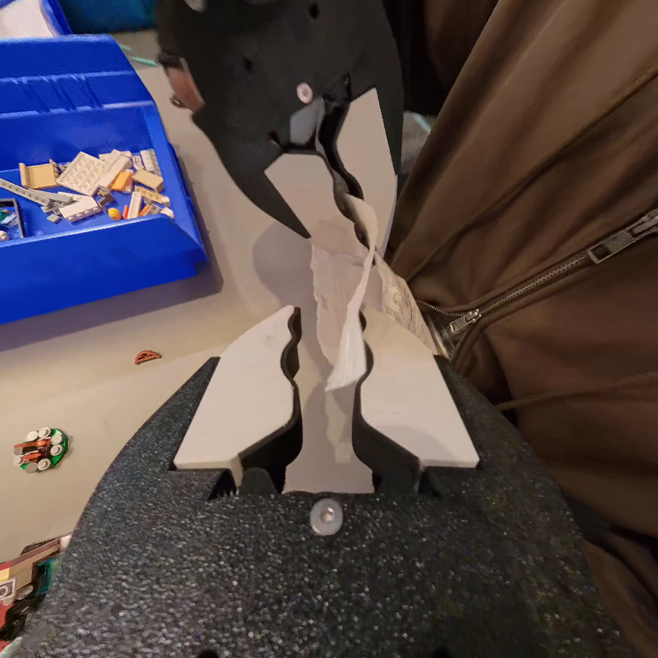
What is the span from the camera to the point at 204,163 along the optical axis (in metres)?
0.349

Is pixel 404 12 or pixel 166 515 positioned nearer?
pixel 166 515

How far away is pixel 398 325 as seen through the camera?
0.359ft

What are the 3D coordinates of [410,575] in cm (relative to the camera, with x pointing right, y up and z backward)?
(1.3, -3.8, -4.3)

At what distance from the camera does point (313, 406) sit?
26.6 centimetres

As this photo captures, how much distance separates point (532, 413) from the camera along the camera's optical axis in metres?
0.221

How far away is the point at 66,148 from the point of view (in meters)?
0.305

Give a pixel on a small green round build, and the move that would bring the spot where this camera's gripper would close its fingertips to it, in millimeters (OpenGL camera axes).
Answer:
(41, 450), offset (-224, -105, -72)

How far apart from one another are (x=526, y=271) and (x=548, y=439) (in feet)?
0.448

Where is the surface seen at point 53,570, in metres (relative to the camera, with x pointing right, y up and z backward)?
(-0.172, -0.151, -0.173)

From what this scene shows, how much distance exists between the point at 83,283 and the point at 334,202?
9.25 inches

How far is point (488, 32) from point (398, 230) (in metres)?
0.170

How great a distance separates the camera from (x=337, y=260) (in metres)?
0.179

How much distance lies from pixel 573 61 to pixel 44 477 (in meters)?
0.456

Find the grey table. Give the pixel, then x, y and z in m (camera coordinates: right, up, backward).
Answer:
(107,391), at (-0.196, -0.056, -0.244)

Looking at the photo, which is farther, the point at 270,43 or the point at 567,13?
the point at 567,13

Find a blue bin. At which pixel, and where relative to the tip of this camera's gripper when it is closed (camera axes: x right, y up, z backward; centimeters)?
(107, 267), offset (-18.4, 4.2, -8.5)

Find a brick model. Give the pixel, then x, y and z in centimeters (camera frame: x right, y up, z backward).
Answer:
(28, 569), at (-17.8, -14.3, -16.4)

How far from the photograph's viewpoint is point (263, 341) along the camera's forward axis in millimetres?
100

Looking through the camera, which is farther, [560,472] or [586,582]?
[560,472]

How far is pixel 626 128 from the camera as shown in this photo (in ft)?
0.481
